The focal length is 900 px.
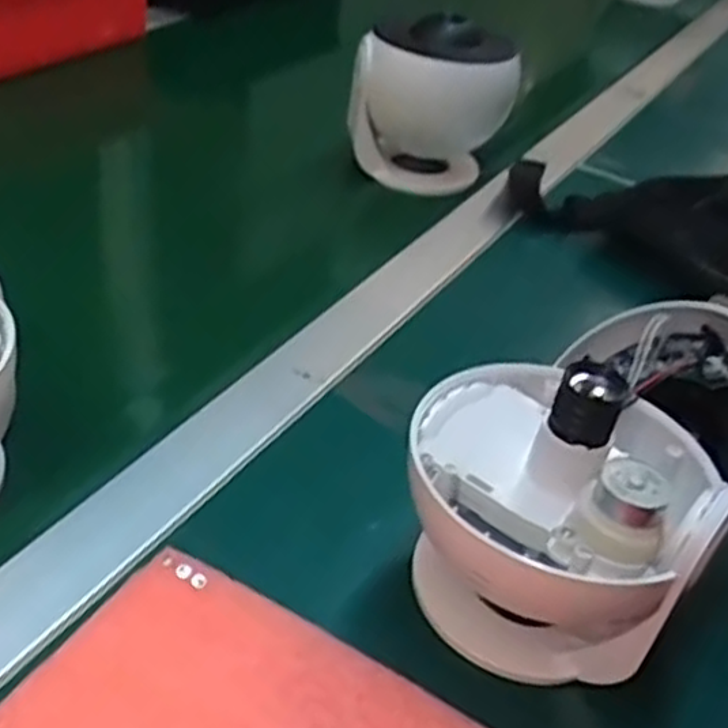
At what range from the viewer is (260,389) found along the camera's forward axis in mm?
491

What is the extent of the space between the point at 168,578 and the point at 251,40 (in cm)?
117.0

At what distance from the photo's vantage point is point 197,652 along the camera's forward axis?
326 mm

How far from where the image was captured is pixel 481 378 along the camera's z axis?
15.34 inches

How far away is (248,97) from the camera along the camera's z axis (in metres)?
1.42

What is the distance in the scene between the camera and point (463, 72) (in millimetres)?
606

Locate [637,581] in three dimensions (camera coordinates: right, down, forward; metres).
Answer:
(0.089, 0.071, 0.299)

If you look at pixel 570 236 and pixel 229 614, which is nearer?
pixel 229 614

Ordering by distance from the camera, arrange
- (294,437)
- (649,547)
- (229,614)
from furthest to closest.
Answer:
(294,437) > (229,614) > (649,547)

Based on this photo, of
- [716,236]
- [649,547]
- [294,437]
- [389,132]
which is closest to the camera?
[649,547]

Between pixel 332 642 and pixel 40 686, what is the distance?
0.10m

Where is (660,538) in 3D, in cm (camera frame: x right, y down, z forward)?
(9.7, 5.7, 30.0)

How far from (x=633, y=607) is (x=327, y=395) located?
0.686 ft

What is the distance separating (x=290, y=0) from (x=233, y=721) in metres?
1.17

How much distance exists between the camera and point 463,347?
23.72 inches

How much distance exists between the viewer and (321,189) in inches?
58.97

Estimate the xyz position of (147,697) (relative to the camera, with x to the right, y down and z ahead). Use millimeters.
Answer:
(-75, 115, 309)

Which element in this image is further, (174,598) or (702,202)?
(702,202)

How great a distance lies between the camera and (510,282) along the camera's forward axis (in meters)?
0.63

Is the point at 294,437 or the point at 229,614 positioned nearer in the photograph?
the point at 229,614

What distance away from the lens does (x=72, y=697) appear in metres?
0.31

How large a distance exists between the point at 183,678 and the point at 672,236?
43.5cm
